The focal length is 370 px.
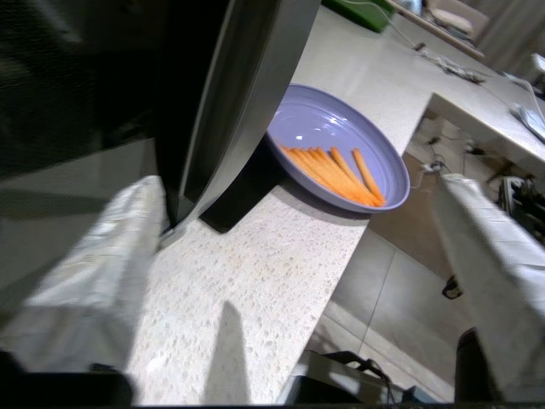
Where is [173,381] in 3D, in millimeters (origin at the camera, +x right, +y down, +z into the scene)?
(-58, 103, 214)

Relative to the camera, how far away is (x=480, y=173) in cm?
250.8

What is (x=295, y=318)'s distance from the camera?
0.276 meters

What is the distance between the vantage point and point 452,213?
11.6 cm

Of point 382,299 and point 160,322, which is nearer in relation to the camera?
point 160,322

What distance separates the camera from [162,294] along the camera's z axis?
0.811 feet

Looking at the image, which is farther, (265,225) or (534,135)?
(534,135)

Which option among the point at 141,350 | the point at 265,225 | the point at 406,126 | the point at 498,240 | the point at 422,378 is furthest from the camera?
the point at 422,378

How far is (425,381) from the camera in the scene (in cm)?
126.5

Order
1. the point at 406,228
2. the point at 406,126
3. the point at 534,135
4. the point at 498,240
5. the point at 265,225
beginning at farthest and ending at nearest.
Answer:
the point at 406,228
the point at 534,135
the point at 406,126
the point at 265,225
the point at 498,240

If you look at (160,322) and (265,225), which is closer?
(160,322)

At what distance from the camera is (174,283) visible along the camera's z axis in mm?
256

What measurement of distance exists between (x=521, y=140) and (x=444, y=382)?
2.972 feet

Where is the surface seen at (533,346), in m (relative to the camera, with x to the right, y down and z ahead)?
(0.054, 0.029, 0.077)

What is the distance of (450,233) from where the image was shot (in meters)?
0.116

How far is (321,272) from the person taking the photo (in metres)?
0.318

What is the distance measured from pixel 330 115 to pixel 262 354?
1.074 feet

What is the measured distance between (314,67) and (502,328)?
0.561 meters

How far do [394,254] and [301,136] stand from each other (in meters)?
1.352

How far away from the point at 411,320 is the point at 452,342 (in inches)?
7.31

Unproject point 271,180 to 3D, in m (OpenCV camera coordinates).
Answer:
(-0.002, -0.023, 0.364)

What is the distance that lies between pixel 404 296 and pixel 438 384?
0.335m

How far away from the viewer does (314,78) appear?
566 mm
